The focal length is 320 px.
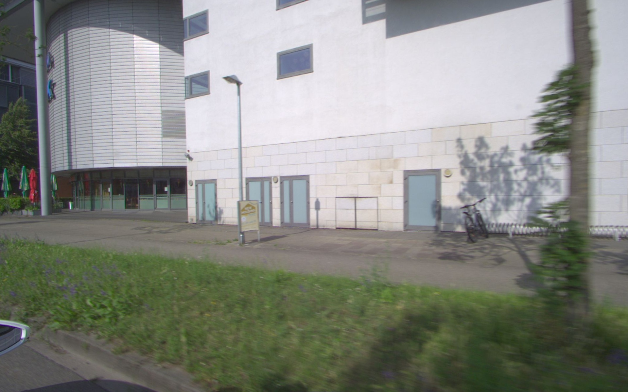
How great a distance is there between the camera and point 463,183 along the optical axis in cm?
1083

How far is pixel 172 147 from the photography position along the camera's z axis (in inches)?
965

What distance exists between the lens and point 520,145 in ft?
33.0

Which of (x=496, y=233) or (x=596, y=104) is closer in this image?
(x=596, y=104)

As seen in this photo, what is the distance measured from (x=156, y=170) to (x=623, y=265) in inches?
1101

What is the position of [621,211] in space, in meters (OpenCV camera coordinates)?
(8.59, 0.27, 9.00)

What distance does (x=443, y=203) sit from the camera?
11160 millimetres

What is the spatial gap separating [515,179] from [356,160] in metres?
5.40

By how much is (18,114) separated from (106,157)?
33798mm

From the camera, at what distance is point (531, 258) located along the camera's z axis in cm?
690

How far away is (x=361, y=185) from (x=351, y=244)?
12.6 ft

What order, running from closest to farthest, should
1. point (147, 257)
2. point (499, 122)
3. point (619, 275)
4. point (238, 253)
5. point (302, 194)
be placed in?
point (619, 275), point (147, 257), point (238, 253), point (499, 122), point (302, 194)

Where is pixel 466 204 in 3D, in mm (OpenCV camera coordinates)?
(5122, 63, 10811)

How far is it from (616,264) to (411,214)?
6029 millimetres

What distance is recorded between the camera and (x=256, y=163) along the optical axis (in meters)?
14.9

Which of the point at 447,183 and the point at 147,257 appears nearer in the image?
the point at 147,257

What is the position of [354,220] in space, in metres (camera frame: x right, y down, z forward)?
(1.56, 0.71, 12.62)

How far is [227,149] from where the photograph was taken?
15674 millimetres

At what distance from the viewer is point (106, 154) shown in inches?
971

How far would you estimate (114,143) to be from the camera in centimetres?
2446

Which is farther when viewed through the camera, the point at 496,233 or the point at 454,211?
the point at 454,211

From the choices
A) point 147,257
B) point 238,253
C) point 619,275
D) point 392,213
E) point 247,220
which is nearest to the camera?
point 619,275

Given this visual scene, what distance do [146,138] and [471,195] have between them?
22988 mm
